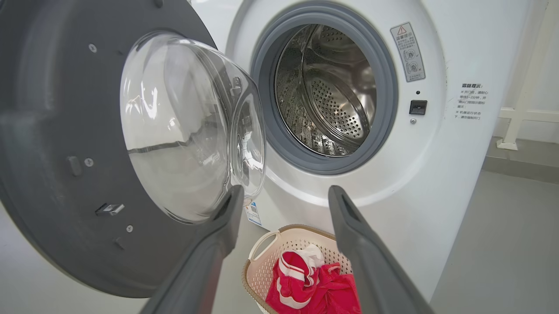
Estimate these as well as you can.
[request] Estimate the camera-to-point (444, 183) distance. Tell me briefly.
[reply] Estimated at 326 mm.
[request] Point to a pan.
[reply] No pan in view, so I can't say.
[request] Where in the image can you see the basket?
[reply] (261, 261)
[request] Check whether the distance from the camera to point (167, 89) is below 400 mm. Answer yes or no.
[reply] Yes.
